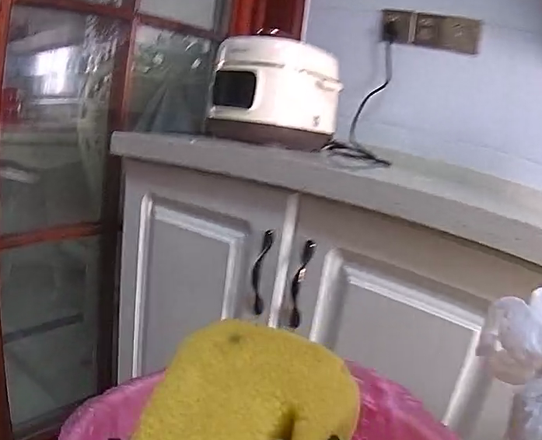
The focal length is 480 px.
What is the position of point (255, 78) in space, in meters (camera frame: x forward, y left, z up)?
(0.906, 0.025, 0.278)

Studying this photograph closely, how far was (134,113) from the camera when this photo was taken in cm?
108.7

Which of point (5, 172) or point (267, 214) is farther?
point (5, 172)

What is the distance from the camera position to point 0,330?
2.796ft

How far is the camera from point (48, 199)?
94.4cm

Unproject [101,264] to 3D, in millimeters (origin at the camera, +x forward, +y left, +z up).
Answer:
(1103, 406, -98)

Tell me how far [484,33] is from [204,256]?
2.735ft

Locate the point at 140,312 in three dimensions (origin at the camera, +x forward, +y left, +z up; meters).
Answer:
(0.890, 0.252, -0.174)

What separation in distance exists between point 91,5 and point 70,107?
22.8cm

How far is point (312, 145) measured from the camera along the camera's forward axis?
0.998 metres

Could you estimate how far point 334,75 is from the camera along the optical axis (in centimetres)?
100.9

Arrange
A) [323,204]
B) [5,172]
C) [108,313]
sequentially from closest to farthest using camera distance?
[323,204] → [5,172] → [108,313]

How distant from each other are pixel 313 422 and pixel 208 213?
0.662 m

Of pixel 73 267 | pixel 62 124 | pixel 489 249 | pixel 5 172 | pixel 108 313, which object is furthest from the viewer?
pixel 108 313

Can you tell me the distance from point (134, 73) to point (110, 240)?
40.6 cm

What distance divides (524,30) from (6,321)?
1.324 meters

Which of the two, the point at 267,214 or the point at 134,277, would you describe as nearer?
the point at 267,214

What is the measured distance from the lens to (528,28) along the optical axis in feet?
3.074

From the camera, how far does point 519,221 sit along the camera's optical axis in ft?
1.542

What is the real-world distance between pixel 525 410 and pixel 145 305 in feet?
2.647

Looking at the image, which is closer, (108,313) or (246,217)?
(246,217)

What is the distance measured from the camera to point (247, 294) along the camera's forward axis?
721 mm

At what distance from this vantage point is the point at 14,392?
3.060 feet
